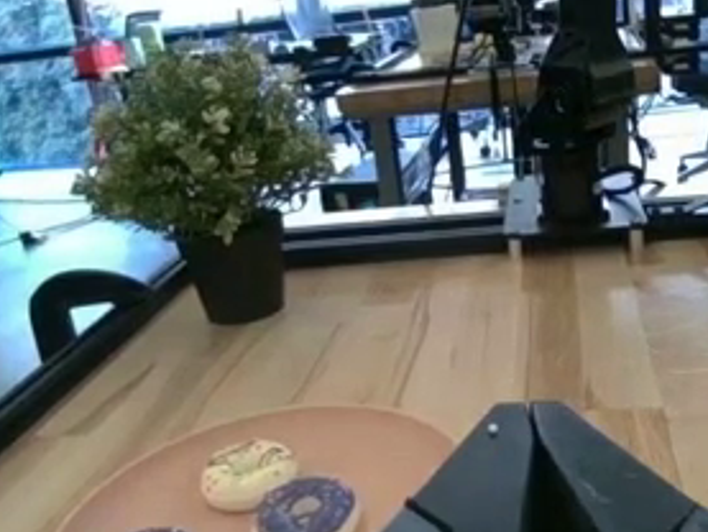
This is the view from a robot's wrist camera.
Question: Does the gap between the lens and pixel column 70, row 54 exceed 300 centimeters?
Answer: yes

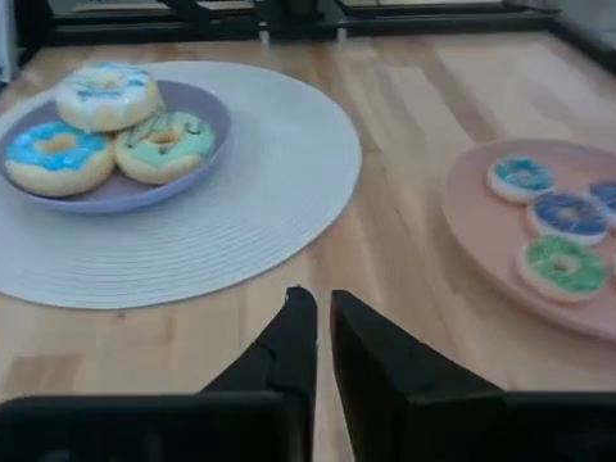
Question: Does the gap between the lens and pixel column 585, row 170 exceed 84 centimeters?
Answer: no

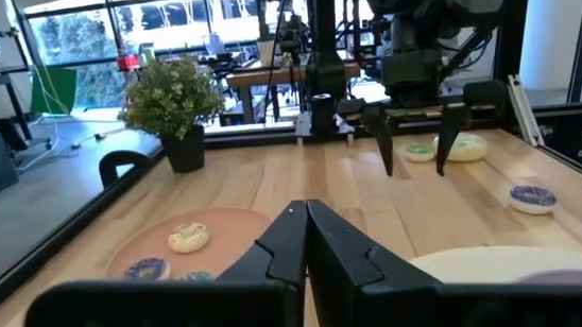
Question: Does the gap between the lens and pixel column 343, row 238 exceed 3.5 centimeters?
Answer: yes

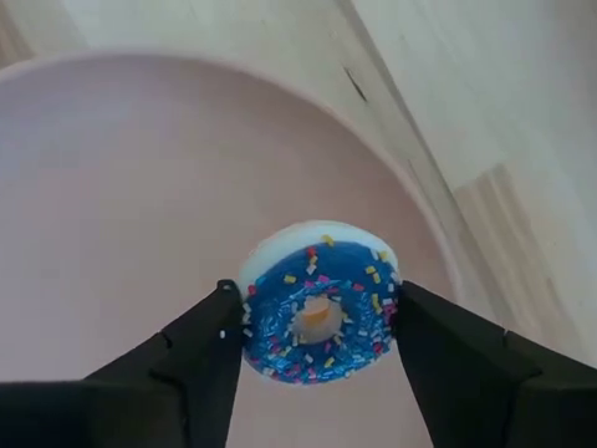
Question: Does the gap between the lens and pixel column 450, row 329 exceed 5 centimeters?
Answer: yes

